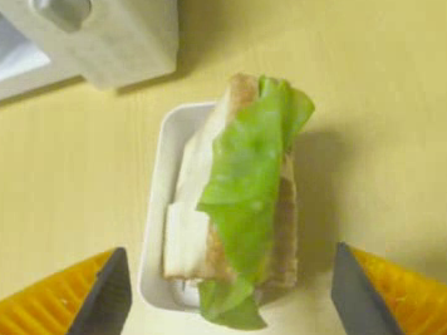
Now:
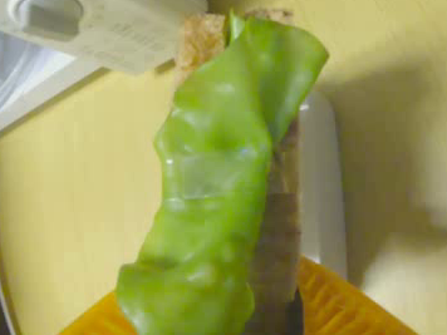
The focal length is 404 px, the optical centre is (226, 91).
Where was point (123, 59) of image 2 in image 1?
[98, 70]
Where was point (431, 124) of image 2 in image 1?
[348, 167]
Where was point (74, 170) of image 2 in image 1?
[7, 168]
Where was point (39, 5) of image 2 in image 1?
out of view
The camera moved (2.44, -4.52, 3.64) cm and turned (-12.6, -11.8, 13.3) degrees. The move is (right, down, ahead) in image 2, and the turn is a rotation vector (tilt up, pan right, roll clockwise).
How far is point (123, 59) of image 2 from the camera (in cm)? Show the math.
Match in image 1: (98, 70)
Lens distortion: too large to triangulate
Depth by eye ~ 29.8 cm
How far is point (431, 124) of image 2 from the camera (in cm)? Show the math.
Match in image 1: (348, 167)
Lens distortion: too large to triangulate
Depth by eye ~ 20.9 cm
